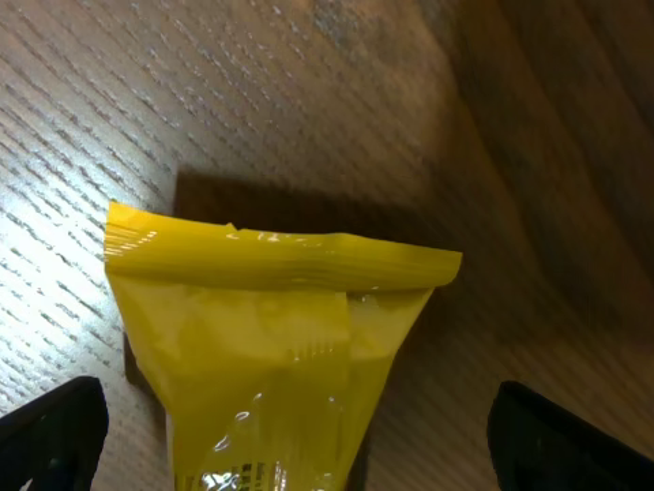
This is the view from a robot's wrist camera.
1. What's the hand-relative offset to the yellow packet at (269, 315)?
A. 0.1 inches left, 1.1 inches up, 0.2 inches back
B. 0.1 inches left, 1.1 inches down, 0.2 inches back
A.
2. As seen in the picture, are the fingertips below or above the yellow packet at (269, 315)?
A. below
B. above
A.
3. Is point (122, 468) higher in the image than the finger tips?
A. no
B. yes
A.
